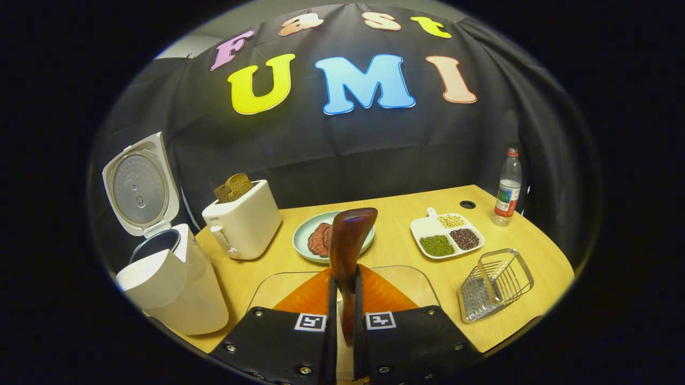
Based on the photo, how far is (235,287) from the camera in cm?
26.6

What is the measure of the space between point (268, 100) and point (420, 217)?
2.309 feet

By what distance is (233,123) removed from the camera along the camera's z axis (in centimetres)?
55.6

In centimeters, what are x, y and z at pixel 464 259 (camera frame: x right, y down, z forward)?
(24.5, 14.7, 25.7)

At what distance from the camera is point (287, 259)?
0.357 metres

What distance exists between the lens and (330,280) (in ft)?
0.372

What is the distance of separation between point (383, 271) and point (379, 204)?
0.975 ft

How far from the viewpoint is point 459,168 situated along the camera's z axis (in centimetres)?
56.9

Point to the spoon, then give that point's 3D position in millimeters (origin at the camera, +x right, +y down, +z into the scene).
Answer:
[348,251], at (3, 40, 101)

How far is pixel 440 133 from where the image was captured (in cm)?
52.3

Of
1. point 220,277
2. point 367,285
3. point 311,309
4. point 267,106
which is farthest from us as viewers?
point 267,106

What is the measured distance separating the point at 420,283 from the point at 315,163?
0.538 metres

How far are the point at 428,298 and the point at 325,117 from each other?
63.7 centimetres

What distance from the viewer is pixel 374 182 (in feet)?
2.052

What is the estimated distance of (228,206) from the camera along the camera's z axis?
1.022 ft

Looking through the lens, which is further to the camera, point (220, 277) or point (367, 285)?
point (220, 277)

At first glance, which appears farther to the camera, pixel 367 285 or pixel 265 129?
pixel 265 129

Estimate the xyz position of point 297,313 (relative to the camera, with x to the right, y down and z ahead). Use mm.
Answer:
(-24, 70, 68)
